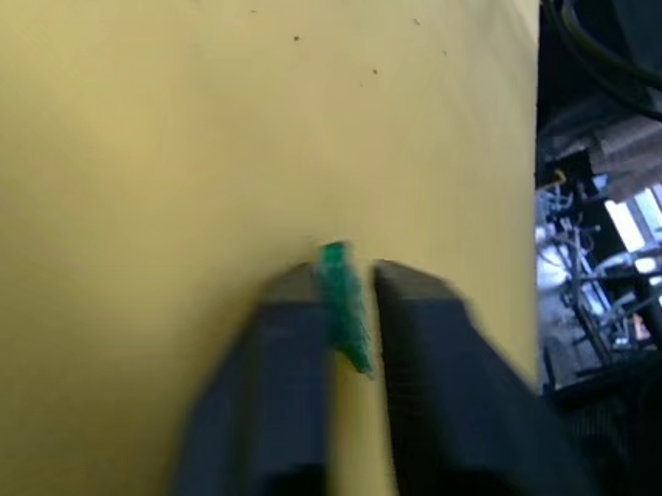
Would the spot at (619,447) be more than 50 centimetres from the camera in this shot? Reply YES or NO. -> NO
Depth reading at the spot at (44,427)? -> roughly 6.7 centimetres
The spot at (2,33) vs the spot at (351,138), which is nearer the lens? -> the spot at (2,33)
